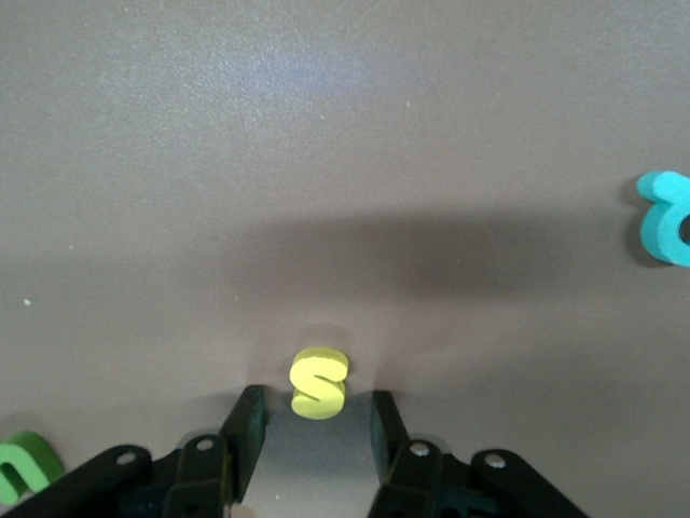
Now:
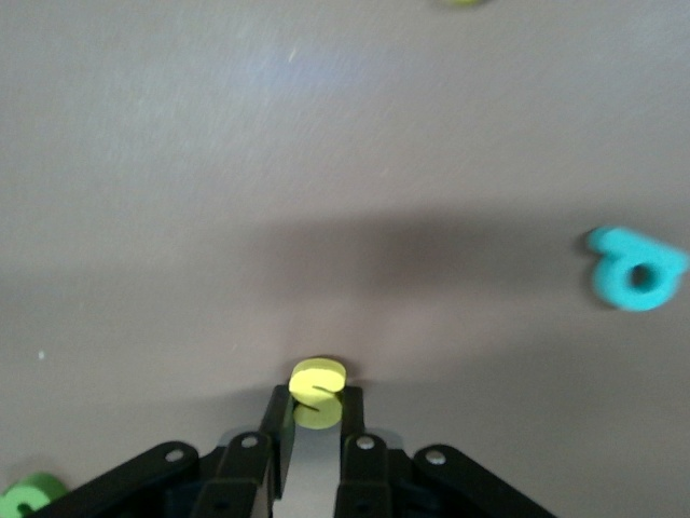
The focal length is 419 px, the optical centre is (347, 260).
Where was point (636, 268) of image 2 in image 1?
[689, 217]
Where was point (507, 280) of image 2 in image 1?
[543, 229]
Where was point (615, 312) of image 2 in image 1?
[666, 269]
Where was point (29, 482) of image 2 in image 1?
[13, 442]
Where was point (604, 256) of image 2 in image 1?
[655, 203]
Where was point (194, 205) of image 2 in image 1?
[196, 137]
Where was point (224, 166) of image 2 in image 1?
[231, 93]
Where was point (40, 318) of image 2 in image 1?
[26, 262]
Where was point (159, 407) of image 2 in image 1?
[153, 364]
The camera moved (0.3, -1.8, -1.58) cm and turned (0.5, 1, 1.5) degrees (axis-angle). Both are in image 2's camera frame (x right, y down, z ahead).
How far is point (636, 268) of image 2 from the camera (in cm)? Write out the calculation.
Match in image 1: (689, 217)
Lens distortion: small
Corrected for the turn = (689, 217) rotated by (-0.5, -1, -1.5) degrees = (676, 213)
Shift in y = 213 - 268 = -55 px
Pixels from centre = 213 - 260 = -47 px
Depth = (focal length * move down - pixels from centre * move ahead) / shift = (419 * (-1.8) - (-47) * (-1.58)) / (-55) = (-754.2 - 74.26) / (-55) = -828.46 / (-55) = 15.1 cm
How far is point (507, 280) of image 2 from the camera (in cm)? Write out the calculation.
Match in image 1: (543, 229)
Lens distortion: small
Corrected for the turn = (543, 229) rotated by (-0.5, -1, -1.5) degrees = (533, 228)
Shift in y = 228 - 280 = -52 px
Pixels from centre = 228 - 260 = -32 px
Depth = (focal length * move down - pixels from centre * move ahead) / shift = (419 * (-1.8) - (-32) * (-1.58)) / (-52) = (-754.2 - 50.56) / (-52) = -804.76 / (-52) = 15.5 cm
